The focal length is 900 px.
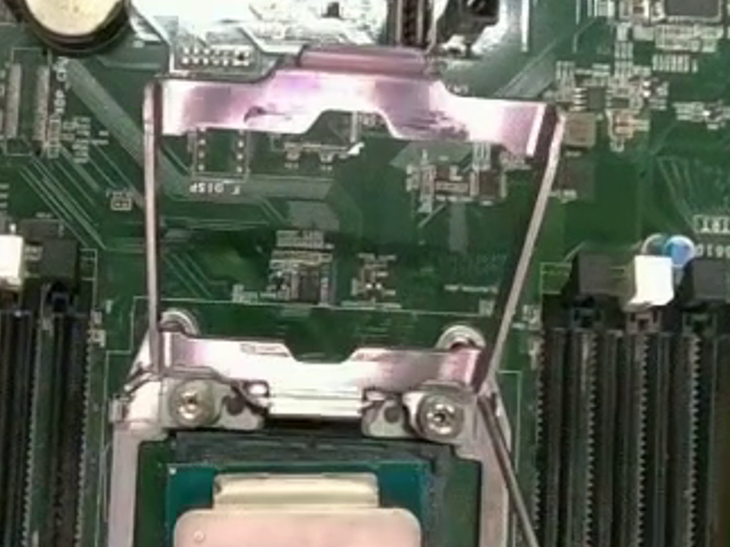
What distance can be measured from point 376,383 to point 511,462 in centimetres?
3.1

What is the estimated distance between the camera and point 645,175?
18.5cm

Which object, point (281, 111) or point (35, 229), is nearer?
point (281, 111)

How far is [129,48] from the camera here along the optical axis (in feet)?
0.56

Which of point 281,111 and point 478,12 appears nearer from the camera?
point 281,111

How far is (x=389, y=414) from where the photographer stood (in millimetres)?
171

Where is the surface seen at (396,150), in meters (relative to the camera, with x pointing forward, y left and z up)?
(0.178, -0.006, 0.024)

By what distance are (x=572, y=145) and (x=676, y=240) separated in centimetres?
2.6

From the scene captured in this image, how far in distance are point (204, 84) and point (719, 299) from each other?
0.323 ft

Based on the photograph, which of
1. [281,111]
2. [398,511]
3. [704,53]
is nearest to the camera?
[281,111]

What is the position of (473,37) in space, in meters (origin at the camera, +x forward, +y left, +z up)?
(0.181, -0.021, 0.047)

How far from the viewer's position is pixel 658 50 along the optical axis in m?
0.19

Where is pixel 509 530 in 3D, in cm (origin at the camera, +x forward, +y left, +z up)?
(17.7, -2.7, -4.9)

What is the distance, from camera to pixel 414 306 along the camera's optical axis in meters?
0.18

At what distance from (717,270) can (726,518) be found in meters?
0.05

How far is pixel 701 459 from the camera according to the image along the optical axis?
0.18m

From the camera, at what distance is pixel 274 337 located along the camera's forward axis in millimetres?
173

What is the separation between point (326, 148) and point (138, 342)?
5.3 cm

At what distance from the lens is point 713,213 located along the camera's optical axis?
18.7 centimetres

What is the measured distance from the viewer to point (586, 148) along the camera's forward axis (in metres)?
0.18

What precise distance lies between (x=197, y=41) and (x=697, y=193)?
0.339ft

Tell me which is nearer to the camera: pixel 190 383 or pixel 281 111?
pixel 281 111

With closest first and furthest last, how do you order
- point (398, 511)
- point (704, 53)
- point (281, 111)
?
point (281, 111) → point (398, 511) → point (704, 53)
